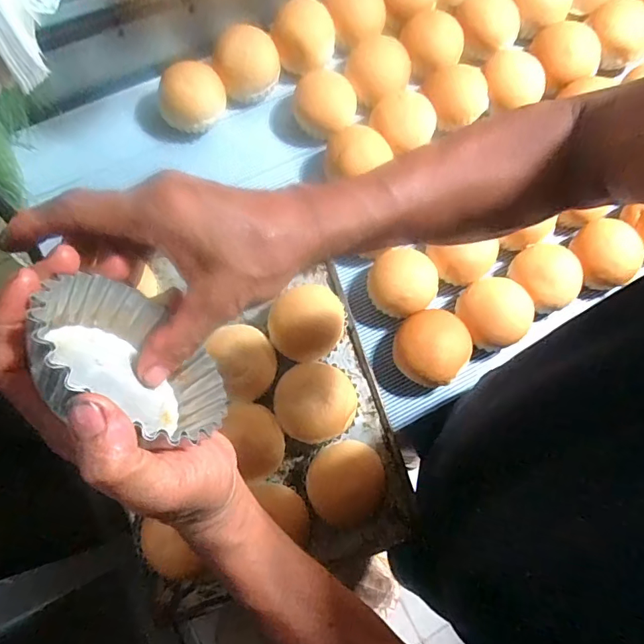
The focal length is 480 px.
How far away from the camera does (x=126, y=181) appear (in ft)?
2.340

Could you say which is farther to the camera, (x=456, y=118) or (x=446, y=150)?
(x=456, y=118)

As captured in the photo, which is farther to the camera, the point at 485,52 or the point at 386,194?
the point at 485,52

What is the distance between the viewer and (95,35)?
2.073 ft

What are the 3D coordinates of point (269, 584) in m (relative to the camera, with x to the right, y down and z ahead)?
(-0.028, 0.143, 0.243)

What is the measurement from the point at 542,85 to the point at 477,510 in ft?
1.953

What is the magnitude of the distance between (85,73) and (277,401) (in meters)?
0.515

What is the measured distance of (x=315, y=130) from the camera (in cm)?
68.7

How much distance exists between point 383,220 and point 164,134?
1.679 feet

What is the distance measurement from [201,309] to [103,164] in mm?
554

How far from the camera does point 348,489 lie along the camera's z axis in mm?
539

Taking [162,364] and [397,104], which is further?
[397,104]

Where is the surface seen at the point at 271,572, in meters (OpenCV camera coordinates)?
(-0.027, 0.138, 0.247)

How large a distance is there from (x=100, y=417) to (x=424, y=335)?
45.8 centimetres

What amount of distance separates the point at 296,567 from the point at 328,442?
0.982 ft

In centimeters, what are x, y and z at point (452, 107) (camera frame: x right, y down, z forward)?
(17.6, -28.6, 69.9)

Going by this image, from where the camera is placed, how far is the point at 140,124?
27.01 inches

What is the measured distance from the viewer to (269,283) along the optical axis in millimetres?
266

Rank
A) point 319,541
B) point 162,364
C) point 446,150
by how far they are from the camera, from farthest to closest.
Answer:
point 319,541 > point 446,150 > point 162,364

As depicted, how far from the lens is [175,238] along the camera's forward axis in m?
0.244

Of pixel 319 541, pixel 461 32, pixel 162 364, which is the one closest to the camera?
pixel 162 364

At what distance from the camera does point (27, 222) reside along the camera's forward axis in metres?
0.230

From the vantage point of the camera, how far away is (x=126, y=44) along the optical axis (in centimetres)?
66.1
